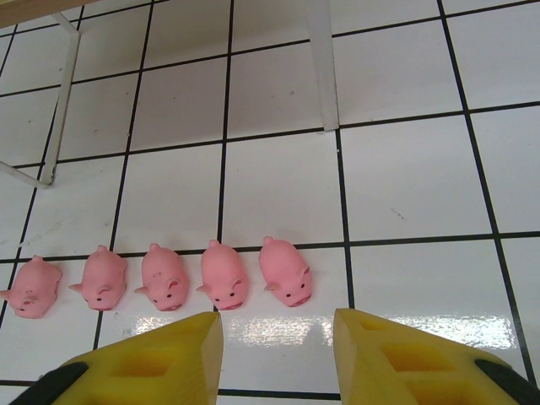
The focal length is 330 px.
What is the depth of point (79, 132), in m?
0.34
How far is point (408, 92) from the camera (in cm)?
27.6
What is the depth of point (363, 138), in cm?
27.1
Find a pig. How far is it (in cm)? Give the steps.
Location: (225, 283)
Edge pixels: (201, 272), (247, 279)
Apparent span = √((247 − 201)² + (279 − 272)²) = 47 px
Physical span ≈ 3.3 cm
Distance from the camera = focal length × physical span / apparent span = 330 × 3.3 / 47 = 23.2 cm
